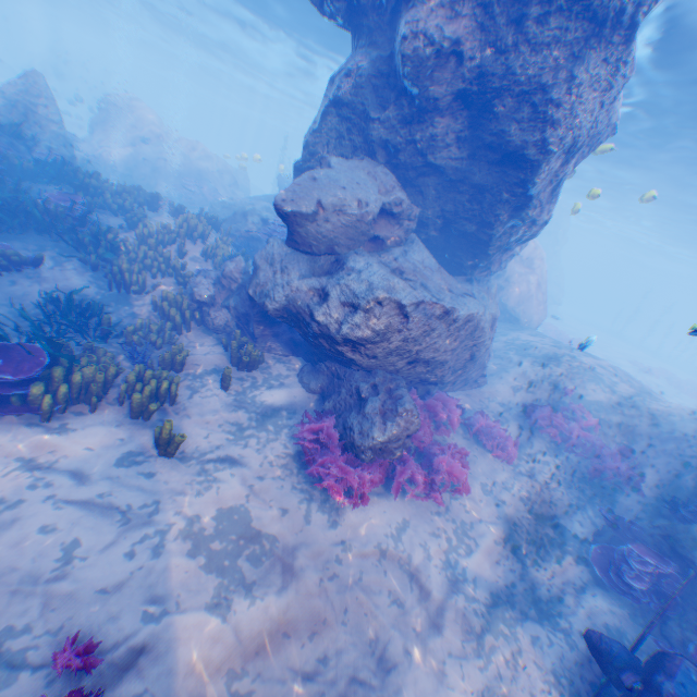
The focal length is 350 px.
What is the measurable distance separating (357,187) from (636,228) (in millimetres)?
48603

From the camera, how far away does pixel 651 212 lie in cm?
3266

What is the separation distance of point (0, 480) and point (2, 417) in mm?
1303

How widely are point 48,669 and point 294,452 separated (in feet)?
13.5

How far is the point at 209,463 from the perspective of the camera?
5.86 metres

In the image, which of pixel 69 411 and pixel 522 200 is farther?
pixel 522 200

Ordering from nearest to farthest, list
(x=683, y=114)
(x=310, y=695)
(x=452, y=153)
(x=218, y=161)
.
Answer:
(x=310, y=695)
(x=452, y=153)
(x=683, y=114)
(x=218, y=161)

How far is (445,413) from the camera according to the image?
9578 mm

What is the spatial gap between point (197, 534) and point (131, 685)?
1.60m

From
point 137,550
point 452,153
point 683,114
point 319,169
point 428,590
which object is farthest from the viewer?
point 683,114

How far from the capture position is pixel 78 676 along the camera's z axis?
126 inches

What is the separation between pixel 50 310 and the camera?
7.49 m

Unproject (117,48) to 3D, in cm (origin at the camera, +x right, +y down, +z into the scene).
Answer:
(-3717, -4819, 5597)

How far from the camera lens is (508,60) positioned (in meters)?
6.98

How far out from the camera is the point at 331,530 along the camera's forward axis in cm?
576

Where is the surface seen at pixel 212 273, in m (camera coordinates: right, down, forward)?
(-3.81, -2.10, 9.79)

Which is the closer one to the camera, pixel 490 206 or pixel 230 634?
pixel 230 634

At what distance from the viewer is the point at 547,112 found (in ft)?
23.4

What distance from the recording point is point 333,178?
26.2 ft

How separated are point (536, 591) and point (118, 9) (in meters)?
52.5

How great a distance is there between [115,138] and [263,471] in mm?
27091

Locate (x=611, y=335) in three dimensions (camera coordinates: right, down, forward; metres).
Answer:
(36.44, -1.74, 48.28)

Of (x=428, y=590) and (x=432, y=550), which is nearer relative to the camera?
(x=428, y=590)
